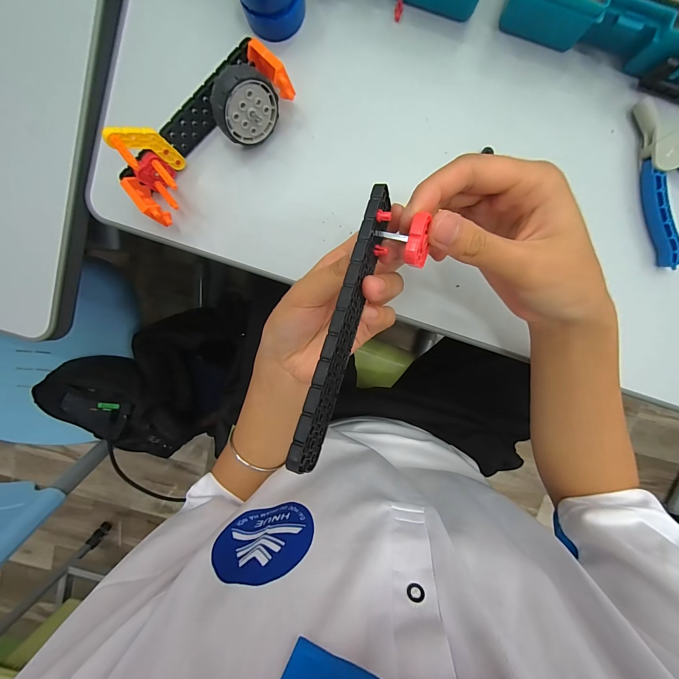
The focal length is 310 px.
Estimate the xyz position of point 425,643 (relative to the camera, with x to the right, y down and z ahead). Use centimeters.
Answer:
(4.6, 16.2, 16.8)

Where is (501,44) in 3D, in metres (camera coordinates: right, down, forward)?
(0.130, -0.237, 0.252)

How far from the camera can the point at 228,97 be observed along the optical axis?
0.724 feet

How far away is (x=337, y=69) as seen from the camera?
0.844 feet

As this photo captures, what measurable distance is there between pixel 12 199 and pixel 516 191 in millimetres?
610

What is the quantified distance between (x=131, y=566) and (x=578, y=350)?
0.346 meters

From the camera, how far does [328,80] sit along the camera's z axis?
25.9 cm

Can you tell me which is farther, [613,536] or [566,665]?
[613,536]

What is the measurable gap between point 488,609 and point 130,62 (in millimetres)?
483

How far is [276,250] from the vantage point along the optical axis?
0.918 feet

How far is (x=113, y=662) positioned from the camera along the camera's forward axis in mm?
152

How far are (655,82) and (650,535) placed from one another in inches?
13.77

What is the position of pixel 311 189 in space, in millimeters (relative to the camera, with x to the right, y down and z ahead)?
(-24, -129, 270)

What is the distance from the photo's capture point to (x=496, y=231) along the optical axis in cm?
19.4

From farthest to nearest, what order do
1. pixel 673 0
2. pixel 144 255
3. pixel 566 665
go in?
pixel 144 255 > pixel 673 0 > pixel 566 665

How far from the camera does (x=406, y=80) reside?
25.8 centimetres

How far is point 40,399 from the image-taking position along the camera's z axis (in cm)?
56.1

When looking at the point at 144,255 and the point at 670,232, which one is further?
the point at 144,255

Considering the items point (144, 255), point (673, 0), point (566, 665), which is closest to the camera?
point (566, 665)

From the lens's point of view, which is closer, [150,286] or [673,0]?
[673,0]

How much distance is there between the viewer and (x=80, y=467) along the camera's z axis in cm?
50.2

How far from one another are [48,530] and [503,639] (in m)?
1.418

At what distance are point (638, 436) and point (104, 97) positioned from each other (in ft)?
4.533
